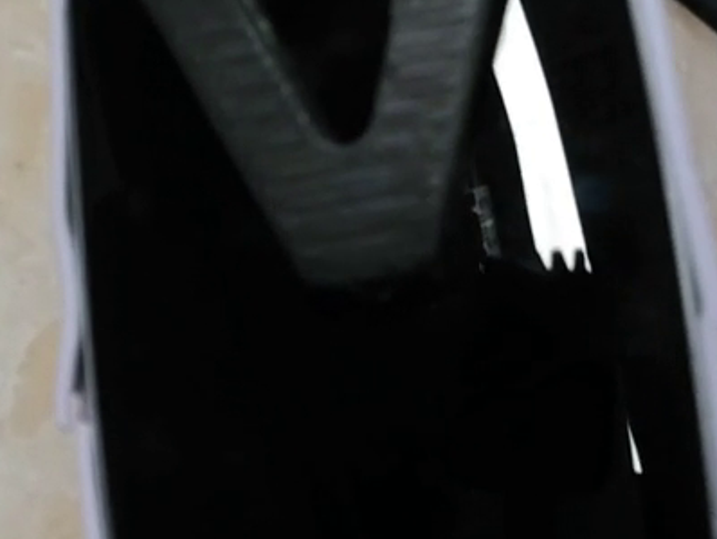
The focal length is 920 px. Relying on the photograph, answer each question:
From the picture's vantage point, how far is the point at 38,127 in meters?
0.24

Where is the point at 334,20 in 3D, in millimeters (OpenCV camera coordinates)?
(-3, -30, 109)

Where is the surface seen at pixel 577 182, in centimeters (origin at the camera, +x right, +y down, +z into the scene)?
(2.4, -1.0, 10.0)

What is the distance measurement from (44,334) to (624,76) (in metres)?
0.17

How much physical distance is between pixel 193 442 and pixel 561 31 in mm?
64

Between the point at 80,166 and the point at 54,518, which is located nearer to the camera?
the point at 80,166

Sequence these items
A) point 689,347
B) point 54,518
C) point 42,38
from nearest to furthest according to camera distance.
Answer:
1. point 689,347
2. point 54,518
3. point 42,38

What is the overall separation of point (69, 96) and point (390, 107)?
0.142 feet

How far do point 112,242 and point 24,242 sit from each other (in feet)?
0.42

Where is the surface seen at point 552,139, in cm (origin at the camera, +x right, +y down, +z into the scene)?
(2.2, -1.4, 10.1)

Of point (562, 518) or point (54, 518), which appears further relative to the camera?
point (54, 518)

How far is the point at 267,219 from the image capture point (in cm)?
9.7

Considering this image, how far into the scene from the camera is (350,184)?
0.10 meters

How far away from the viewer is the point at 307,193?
0.10 metres

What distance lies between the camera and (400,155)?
0.09 metres

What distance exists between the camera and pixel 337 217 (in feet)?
0.31

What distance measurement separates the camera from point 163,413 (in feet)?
0.35

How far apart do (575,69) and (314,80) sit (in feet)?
0.10

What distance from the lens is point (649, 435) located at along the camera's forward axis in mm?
95

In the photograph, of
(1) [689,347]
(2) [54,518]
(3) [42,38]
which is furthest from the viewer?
(3) [42,38]

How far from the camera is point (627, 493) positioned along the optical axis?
0.311ft

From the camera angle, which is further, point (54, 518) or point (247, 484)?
point (54, 518)
